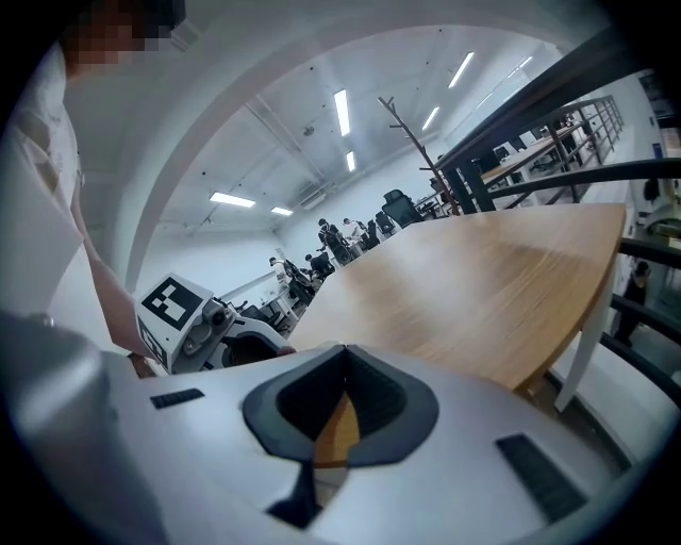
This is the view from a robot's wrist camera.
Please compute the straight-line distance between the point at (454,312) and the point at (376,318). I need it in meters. ~0.16 metres
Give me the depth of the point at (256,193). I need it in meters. ~3.72 metres
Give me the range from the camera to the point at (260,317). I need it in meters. ~3.49 metres
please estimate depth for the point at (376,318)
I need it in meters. ~0.32 metres
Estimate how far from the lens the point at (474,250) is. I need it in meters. ~0.30 metres
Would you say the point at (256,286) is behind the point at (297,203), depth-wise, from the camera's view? no
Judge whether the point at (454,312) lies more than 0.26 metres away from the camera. no
